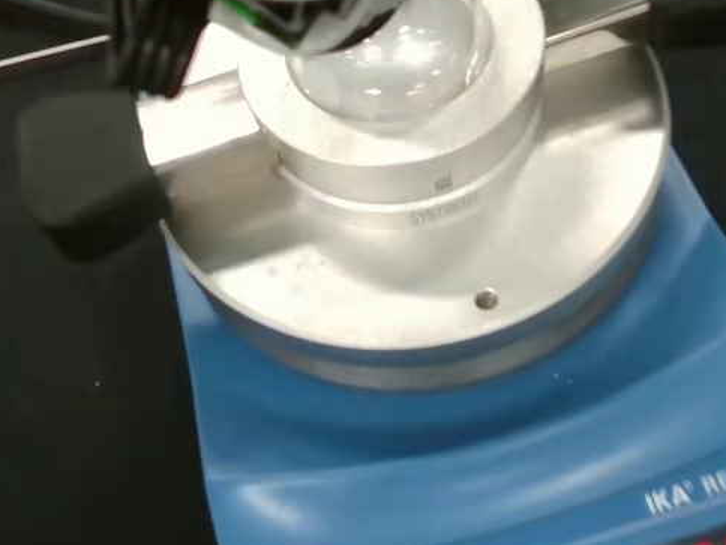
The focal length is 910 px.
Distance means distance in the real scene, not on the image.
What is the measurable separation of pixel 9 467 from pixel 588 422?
191 millimetres

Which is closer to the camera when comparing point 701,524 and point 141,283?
point 701,524

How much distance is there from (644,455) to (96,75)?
0.917 ft

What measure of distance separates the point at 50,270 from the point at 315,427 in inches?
5.96

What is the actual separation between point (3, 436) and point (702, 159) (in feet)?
0.880

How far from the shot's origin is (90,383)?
32.4 cm

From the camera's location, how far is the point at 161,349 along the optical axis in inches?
12.91

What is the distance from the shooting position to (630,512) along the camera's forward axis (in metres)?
0.230

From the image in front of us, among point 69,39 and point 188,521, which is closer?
point 188,521

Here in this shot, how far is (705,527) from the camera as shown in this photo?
22.7 centimetres

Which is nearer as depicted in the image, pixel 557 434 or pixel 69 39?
pixel 557 434

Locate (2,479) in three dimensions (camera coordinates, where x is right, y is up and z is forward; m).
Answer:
(-0.118, -0.068, 0.310)

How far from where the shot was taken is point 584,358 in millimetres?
247

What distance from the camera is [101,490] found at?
0.997 feet

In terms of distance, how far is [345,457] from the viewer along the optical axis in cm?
24.5

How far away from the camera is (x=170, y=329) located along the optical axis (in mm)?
331

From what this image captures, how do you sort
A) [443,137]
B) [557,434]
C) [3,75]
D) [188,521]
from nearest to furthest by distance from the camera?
[443,137] < [557,434] < [188,521] < [3,75]

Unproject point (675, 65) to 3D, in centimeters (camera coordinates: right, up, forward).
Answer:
(12.6, 8.3, 36.6)

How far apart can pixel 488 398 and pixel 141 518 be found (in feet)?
0.409

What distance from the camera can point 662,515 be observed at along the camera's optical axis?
0.752 feet

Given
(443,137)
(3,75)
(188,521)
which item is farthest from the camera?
(3,75)

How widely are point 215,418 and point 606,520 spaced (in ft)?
0.353

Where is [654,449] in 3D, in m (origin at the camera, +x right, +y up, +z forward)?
(0.076, -0.046, 0.236)
